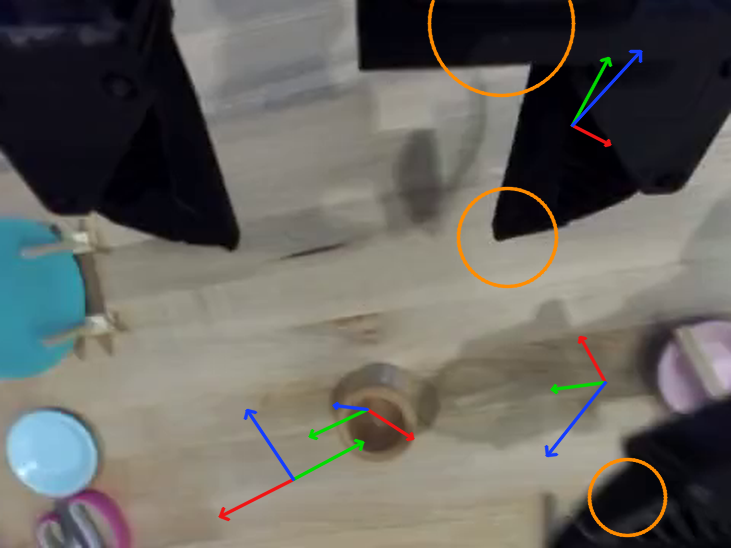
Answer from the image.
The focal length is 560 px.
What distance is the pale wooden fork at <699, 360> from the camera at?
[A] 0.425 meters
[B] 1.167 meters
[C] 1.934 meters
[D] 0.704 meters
[A]
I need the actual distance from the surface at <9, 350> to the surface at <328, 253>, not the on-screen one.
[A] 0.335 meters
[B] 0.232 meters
[B]
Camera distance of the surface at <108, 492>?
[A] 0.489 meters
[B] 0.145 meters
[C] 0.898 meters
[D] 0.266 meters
[A]
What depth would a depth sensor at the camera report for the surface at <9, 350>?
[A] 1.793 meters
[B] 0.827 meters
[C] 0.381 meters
[C]
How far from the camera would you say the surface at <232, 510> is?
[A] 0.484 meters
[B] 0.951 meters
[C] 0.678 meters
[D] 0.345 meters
[A]
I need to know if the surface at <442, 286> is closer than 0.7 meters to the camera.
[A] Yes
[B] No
[A]
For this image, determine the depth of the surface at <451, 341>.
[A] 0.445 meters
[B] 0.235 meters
[A]
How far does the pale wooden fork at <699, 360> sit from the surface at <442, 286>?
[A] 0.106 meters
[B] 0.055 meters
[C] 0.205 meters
[C]
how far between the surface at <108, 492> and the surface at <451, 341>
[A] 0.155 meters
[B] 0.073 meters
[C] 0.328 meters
[C]
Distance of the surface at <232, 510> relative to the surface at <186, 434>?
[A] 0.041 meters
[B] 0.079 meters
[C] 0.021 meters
[B]
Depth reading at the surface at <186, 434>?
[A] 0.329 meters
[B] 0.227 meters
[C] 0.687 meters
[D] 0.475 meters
[D]
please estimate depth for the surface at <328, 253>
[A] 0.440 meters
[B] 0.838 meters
[A]
